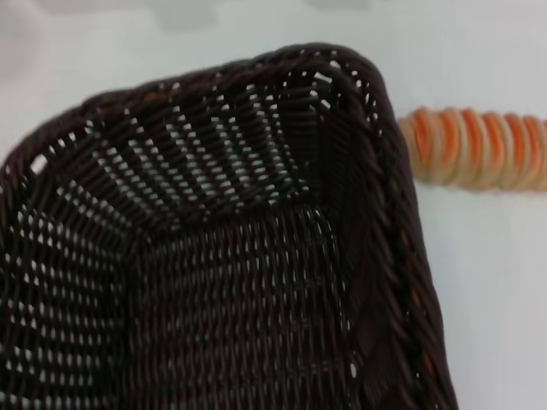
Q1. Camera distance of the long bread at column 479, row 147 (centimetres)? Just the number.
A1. 39.0

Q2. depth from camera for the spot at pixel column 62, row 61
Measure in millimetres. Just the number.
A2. 394

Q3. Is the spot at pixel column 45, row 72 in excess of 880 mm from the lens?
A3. No

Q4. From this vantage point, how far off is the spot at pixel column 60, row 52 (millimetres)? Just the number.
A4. 397

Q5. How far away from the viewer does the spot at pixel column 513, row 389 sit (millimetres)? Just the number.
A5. 342

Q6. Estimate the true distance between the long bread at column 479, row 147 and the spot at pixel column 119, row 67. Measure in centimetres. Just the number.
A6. 28.0

